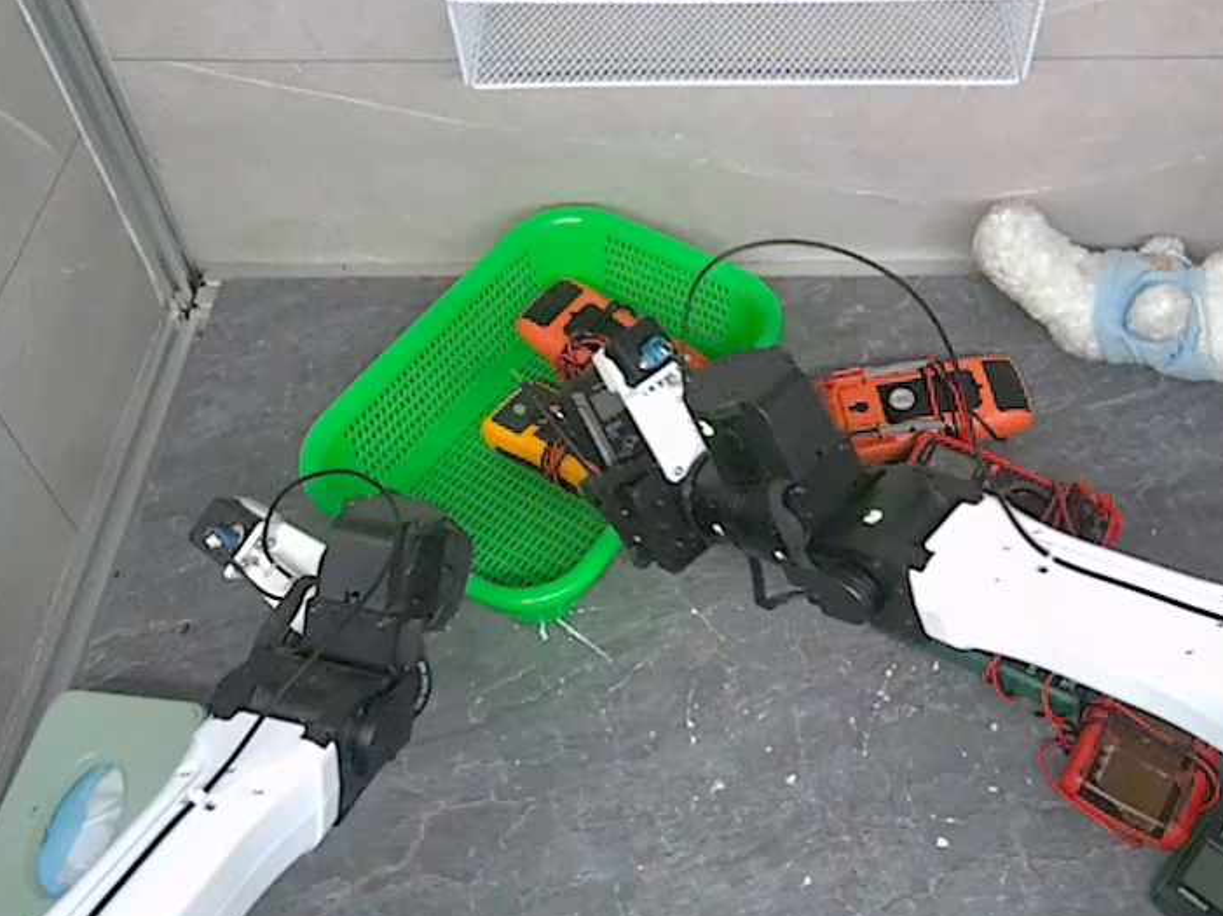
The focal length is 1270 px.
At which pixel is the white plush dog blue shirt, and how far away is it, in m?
(1161, 307), 1.032 m
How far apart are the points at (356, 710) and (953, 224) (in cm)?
77.7
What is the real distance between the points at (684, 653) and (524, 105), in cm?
49.9
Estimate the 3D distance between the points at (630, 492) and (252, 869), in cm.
29.6
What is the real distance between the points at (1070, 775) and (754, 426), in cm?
40.7
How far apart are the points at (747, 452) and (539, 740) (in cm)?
38.0
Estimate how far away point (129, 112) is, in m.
1.123
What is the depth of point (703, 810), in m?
0.897
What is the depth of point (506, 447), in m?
1.070
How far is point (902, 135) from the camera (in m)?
1.153
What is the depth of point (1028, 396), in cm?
110.1
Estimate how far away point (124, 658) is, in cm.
97.8
